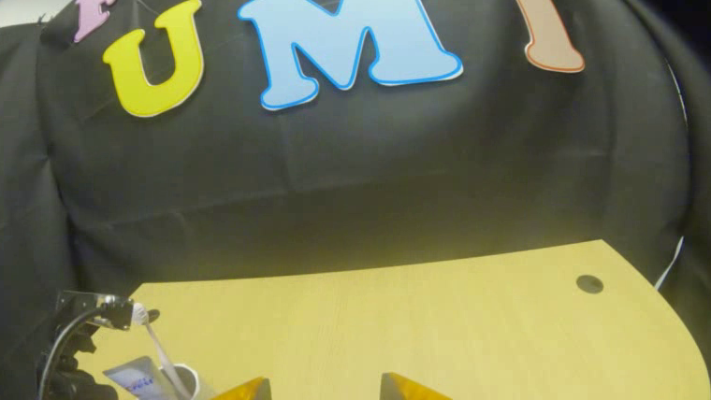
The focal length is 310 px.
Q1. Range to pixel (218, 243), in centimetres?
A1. 69.6cm.

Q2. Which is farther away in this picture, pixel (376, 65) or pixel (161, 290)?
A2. Pixel (161, 290).

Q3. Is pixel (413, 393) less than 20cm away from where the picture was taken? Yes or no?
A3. Yes.

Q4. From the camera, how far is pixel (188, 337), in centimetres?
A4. 44.2cm.

